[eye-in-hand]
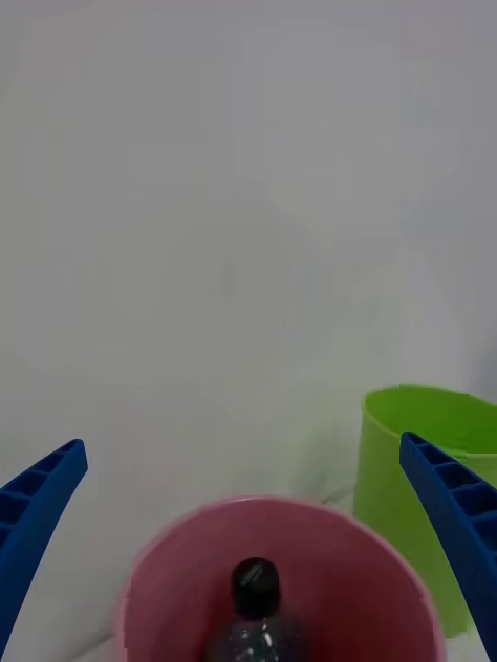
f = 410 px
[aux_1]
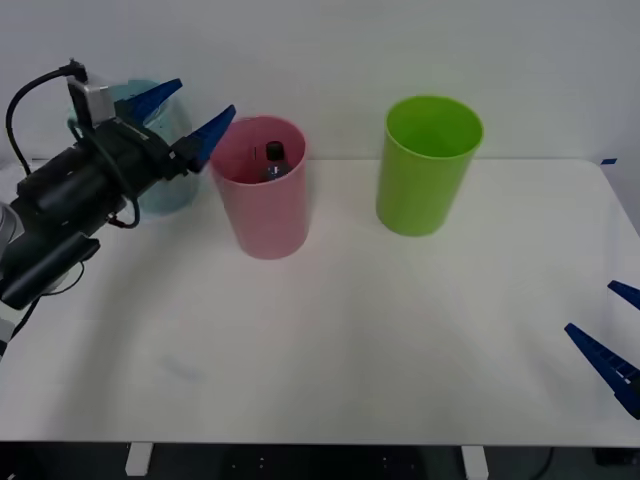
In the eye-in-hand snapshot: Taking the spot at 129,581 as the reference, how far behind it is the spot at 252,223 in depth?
About 182 millimeters.
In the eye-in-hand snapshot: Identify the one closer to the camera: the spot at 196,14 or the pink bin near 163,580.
The pink bin near 163,580 is nearer the lens.
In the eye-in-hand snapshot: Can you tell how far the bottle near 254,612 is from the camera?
276 millimeters.
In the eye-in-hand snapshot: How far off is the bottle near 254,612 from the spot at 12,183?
332 millimeters or so.
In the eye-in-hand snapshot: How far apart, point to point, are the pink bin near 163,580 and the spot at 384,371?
Around 447 millimeters.
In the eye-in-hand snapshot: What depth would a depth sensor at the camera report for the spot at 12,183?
Roughly 274 millimeters from the viewpoint.
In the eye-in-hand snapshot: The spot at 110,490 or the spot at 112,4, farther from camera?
The spot at 110,490 is the farther one.
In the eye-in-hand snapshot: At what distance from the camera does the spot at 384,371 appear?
612 millimeters from the camera.
